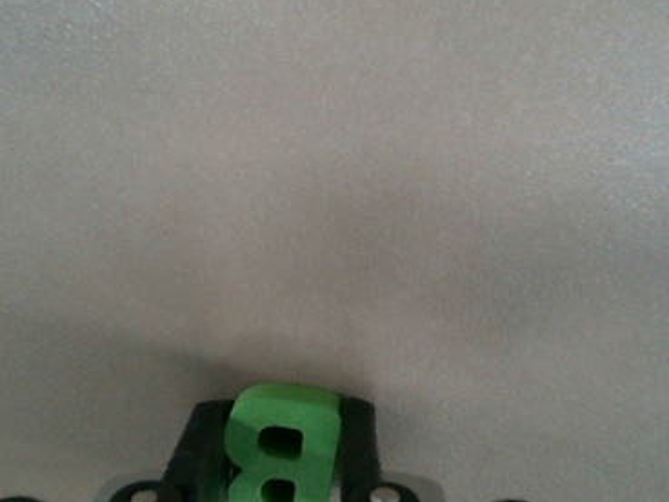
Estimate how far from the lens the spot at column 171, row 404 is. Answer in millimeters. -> 161
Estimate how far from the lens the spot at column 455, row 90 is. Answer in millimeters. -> 144
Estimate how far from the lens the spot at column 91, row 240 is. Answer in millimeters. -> 153
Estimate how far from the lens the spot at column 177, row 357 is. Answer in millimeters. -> 158
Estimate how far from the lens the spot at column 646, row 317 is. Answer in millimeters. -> 153
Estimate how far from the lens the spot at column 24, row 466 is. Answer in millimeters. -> 166
